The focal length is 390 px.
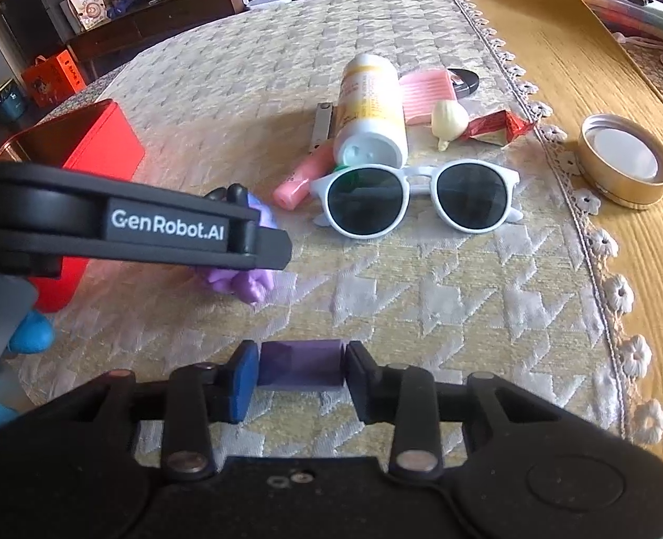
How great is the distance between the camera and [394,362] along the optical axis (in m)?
0.174

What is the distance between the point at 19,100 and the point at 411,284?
310.1 cm

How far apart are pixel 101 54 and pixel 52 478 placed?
2.455m

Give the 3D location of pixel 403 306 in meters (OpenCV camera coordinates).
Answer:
(0.035, 0.018, 0.190)

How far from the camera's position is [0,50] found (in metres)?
1.656

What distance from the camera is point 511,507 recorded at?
4.5 cm

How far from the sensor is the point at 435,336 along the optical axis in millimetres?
178

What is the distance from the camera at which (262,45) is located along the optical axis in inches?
16.61

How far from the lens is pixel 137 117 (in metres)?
0.372

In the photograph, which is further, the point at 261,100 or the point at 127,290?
the point at 261,100

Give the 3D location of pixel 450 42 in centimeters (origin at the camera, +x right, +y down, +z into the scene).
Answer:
(13.2, -24.0, 35.4)

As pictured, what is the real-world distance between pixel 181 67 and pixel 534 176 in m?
0.436

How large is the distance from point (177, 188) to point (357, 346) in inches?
8.40

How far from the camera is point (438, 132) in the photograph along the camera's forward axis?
246 mm

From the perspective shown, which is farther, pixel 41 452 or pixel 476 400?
pixel 476 400

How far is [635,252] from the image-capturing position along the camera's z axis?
181 millimetres

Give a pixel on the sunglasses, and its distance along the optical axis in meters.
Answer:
(368, 202), 0.215 meters

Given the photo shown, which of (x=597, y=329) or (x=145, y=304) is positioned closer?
(x=597, y=329)
